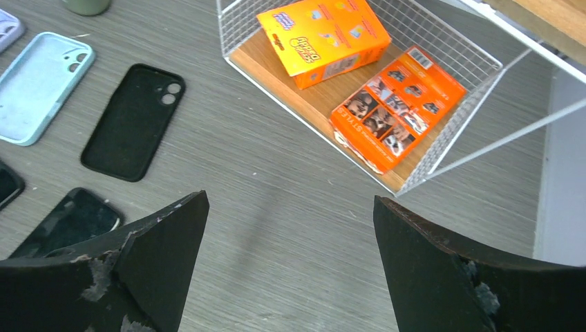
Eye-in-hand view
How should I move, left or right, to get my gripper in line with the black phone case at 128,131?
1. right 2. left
2
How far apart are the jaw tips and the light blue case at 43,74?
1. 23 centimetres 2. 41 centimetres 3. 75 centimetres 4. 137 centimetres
2
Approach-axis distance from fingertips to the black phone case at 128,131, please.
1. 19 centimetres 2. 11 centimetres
1
